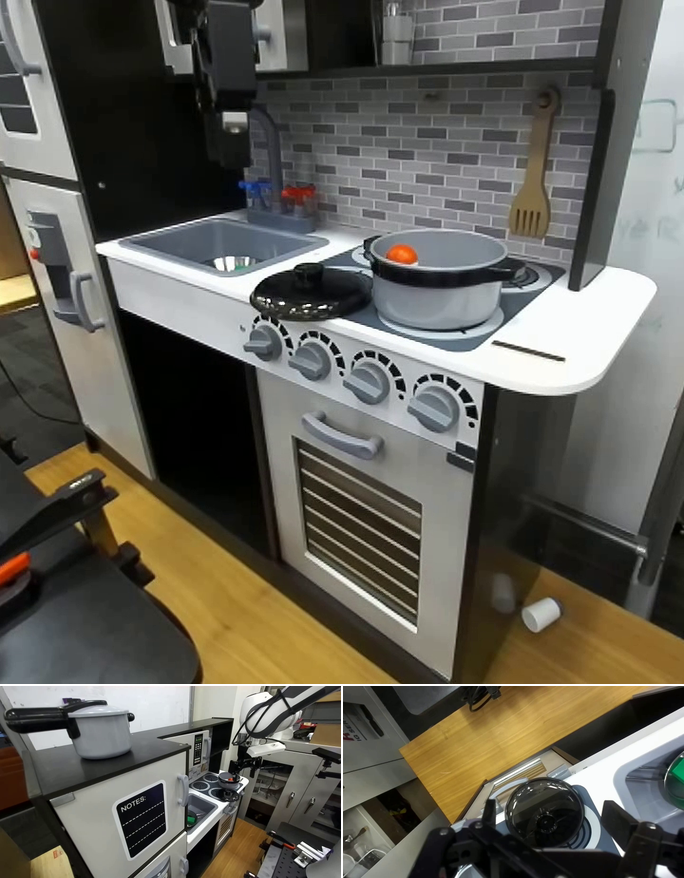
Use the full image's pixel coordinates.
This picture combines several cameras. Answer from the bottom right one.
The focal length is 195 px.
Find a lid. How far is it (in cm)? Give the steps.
Pixel: (545, 805)
Endpoints: (513, 791), (577, 832)
Apparent size = √((577 − 513)² + (832 − 791)²) = 76 px
Physical size ≈ 12.1 cm
Distance from the camera = focal length × physical size / apparent size = 195 × 12.1 / 76 = 31.0 cm
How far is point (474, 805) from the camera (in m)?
0.53
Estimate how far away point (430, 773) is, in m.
0.85
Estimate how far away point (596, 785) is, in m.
0.29
